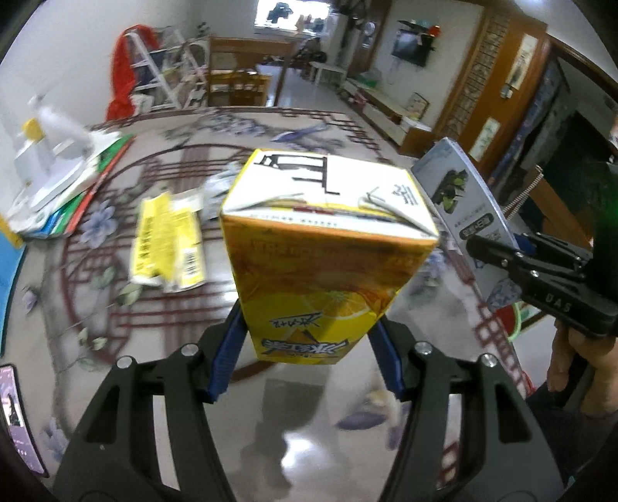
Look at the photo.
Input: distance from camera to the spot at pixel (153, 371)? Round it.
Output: around 0.06 meters
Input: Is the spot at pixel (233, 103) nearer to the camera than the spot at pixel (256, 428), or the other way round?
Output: the spot at pixel (256, 428)
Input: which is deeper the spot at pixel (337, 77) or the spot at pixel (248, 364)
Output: the spot at pixel (337, 77)
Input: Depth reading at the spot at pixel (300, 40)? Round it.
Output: around 3.70 meters
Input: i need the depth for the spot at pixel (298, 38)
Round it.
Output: around 3.67 meters
